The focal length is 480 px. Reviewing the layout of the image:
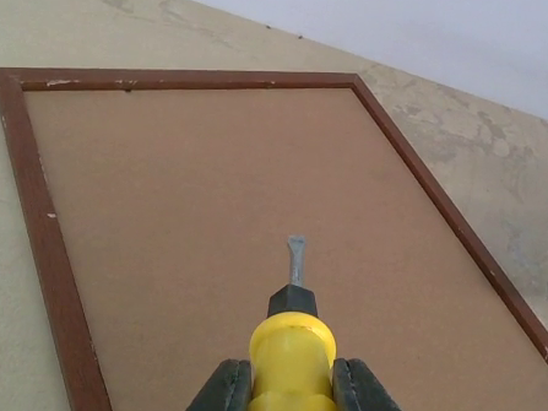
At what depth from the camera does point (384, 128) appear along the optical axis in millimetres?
479

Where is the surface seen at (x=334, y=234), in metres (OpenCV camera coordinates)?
(0.046, 0.023, 0.365)

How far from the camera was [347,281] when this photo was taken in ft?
1.108

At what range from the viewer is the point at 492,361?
1.114ft

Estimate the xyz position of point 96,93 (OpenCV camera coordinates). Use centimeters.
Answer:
(-13.5, -8.5, 37.0)

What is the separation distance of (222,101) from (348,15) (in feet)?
0.673

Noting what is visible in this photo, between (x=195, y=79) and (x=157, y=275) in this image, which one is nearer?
(x=157, y=275)

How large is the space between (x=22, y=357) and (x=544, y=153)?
60.1 cm

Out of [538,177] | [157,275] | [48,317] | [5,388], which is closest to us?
[5,388]

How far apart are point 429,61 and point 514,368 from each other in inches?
14.87

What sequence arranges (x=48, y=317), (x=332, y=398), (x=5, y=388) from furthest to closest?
(x=48, y=317), (x=5, y=388), (x=332, y=398)

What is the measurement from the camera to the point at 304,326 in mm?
102

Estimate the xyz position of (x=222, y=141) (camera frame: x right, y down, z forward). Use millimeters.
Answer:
(-41, -51, 388)

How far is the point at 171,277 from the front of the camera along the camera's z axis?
291 millimetres

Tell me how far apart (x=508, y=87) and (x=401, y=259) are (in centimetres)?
37.1

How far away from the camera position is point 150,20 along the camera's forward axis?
1.496ft

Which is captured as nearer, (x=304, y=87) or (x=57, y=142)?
(x=57, y=142)

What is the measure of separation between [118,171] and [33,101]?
0.269 ft

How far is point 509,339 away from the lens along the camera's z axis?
36.1 centimetres

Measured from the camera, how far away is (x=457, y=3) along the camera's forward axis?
52.3 centimetres

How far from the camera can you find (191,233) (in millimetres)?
317

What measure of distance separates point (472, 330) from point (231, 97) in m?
0.276

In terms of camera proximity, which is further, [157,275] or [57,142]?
[57,142]
